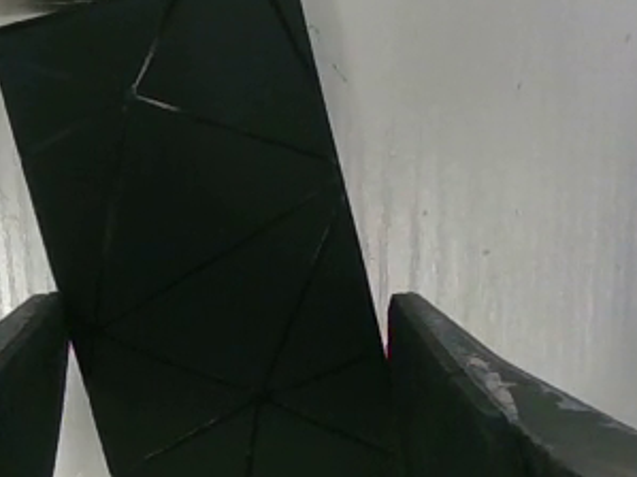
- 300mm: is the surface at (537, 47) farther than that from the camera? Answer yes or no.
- No.
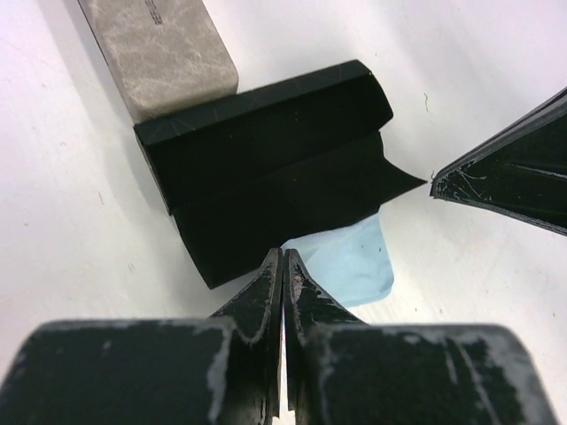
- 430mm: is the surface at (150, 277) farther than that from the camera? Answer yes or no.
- No.
